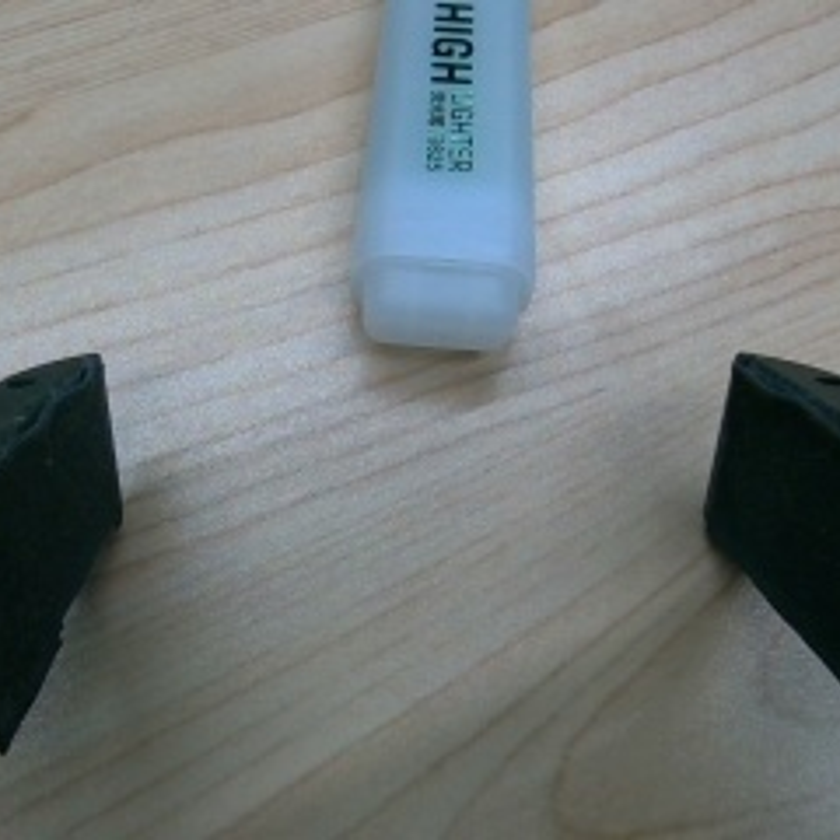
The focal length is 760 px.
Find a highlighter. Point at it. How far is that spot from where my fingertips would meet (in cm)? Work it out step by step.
Where the fingertips would meet: at (398, 387), depth ≈ 10.8 cm
Highlighter: at (442, 232), depth ≈ 10.4 cm
Forward = object depth − fingertip depth = 10.4 − 10.8 = -0.4 cm
Right of the fingertips ≈ 0.6 cm
Down from the fingertips ≈ -2.1 cm
Distance = √(forward² + right² + down²) = √((-0.4)² + 0.6² + (-2.1)²) = 2.2 cm
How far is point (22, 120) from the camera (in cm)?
13.0
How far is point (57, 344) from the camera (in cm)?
11.3
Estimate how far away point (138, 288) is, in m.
0.117
